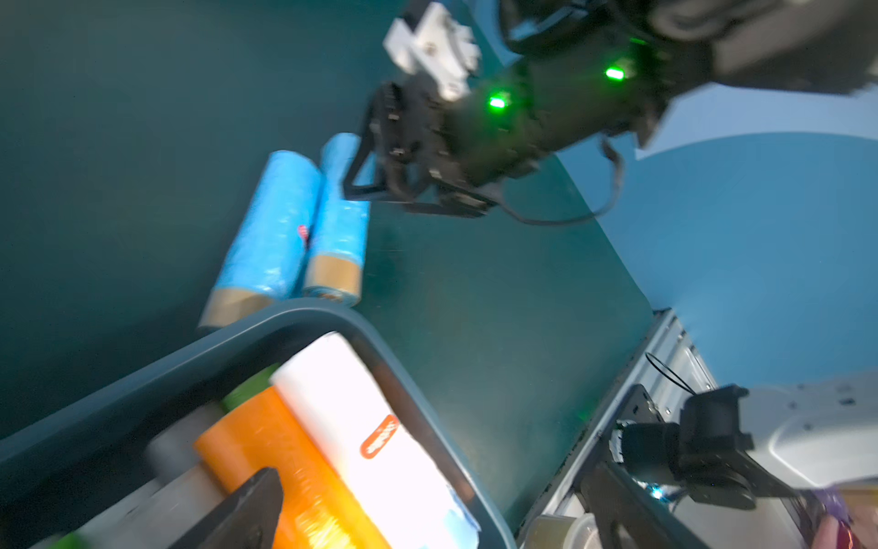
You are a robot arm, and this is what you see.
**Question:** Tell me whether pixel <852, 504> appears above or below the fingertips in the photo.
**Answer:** below

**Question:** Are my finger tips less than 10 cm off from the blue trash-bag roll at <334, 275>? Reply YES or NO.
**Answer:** NO

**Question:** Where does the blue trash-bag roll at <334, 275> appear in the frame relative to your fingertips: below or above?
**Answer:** above

